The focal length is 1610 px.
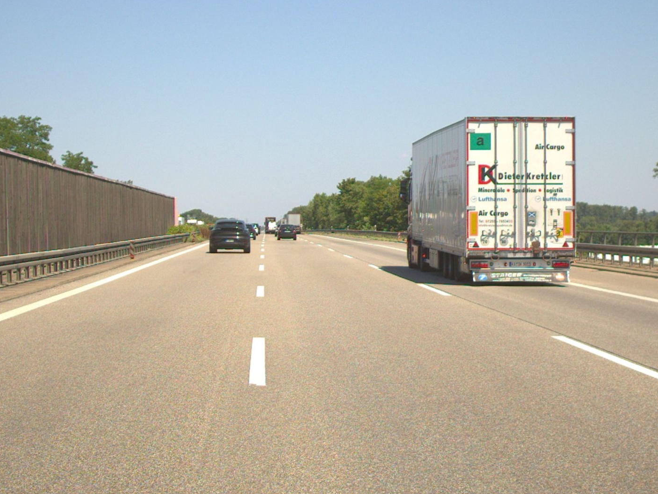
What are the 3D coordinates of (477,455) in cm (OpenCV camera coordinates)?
(95, 133, 1039)

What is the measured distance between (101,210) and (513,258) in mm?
29342

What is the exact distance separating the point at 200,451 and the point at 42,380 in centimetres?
483

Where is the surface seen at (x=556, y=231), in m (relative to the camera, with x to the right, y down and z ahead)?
(5.19, -0.34, 36.85)

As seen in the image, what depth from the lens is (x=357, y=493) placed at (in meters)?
8.91

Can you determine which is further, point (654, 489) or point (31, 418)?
point (31, 418)

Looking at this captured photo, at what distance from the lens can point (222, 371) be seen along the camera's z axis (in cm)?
1586

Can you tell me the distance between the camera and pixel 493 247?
36884mm

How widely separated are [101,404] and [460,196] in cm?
2960

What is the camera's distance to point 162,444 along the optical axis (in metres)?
10.8

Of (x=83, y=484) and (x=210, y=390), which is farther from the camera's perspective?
(x=210, y=390)

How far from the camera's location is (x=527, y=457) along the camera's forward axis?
10289mm

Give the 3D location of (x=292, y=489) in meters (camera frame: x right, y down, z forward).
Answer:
(-0.21, 1.35, 9.06)

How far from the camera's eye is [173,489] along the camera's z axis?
29.8ft

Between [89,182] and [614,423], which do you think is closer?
[614,423]

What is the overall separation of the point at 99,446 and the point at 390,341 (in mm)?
9604

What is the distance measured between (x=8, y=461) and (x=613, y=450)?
388cm

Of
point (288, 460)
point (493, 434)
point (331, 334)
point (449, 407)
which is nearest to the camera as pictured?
point (288, 460)

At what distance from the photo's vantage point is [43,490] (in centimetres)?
891

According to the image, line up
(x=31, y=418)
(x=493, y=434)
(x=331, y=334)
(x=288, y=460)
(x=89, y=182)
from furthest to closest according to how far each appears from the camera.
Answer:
1. (x=89, y=182)
2. (x=331, y=334)
3. (x=31, y=418)
4. (x=493, y=434)
5. (x=288, y=460)

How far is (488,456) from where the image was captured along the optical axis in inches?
405

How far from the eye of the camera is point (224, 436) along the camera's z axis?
36.8 feet

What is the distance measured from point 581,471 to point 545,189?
27.4 metres
